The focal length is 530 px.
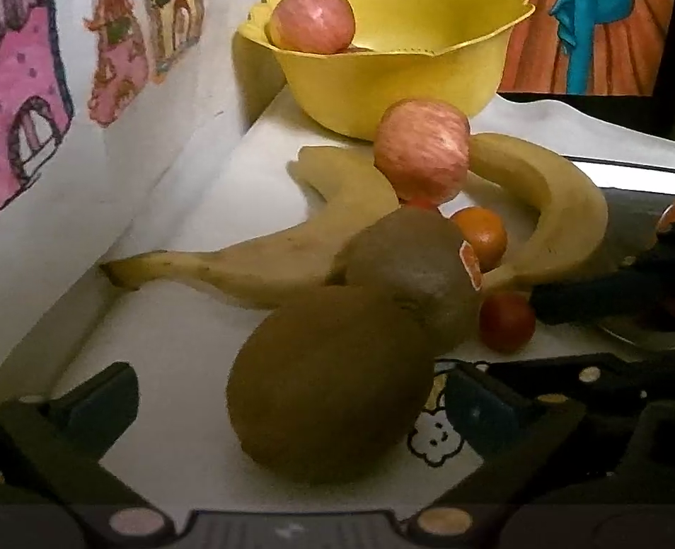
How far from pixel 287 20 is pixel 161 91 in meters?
0.15

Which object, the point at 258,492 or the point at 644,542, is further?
the point at 258,492

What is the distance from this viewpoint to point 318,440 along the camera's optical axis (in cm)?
13.9

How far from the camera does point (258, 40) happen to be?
0.34 metres

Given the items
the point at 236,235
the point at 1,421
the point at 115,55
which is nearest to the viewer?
the point at 1,421

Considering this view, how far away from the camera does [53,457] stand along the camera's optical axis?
70mm

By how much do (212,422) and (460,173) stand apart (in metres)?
0.19

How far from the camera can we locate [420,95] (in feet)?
1.03

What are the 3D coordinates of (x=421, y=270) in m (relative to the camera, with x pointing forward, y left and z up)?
(0.185, -0.030, 0.001)

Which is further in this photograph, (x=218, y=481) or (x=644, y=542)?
(x=218, y=481)

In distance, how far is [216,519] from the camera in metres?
0.06

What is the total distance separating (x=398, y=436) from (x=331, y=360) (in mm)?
35

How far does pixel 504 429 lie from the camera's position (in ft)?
0.38

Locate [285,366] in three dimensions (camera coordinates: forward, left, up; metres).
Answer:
(0.143, 0.014, -0.025)

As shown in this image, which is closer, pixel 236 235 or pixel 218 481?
pixel 218 481

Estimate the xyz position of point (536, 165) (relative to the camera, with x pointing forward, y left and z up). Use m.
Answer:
(0.278, -0.113, 0.060)

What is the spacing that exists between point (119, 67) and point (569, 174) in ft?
0.76

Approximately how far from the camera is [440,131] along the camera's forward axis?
0.902 ft

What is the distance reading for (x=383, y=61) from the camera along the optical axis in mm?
293

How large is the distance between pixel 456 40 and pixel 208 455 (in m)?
0.41

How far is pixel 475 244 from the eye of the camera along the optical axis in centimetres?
24.9

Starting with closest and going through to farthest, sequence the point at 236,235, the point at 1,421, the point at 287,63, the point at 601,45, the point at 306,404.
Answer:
the point at 1,421
the point at 306,404
the point at 236,235
the point at 287,63
the point at 601,45

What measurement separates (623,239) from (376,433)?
9.36 inches
